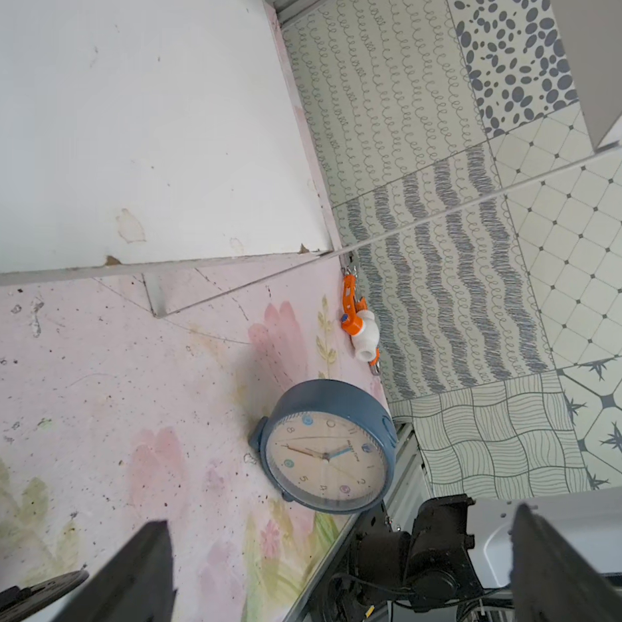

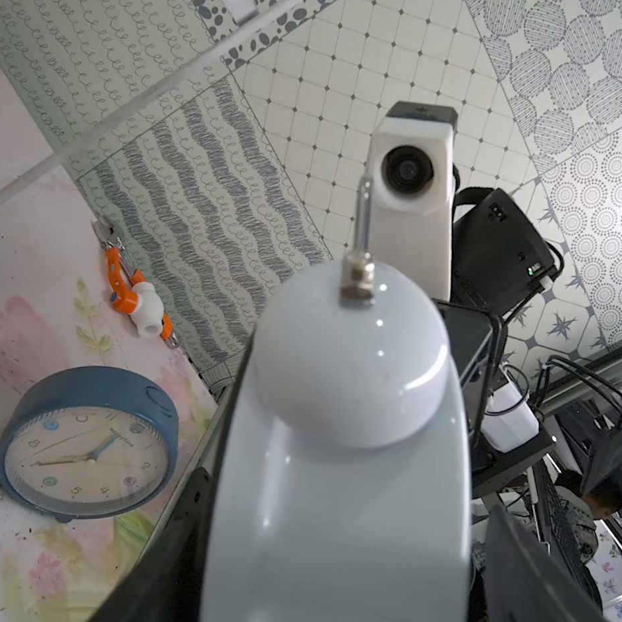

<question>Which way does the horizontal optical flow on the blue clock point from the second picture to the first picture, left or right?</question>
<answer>right</answer>
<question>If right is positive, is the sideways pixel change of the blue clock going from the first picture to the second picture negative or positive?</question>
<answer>negative</answer>
